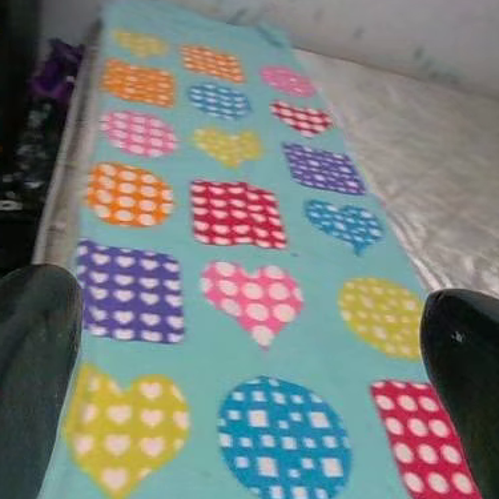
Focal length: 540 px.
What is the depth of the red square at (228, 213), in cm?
78.8
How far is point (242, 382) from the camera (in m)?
0.53
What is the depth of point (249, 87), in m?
1.07
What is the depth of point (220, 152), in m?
0.85
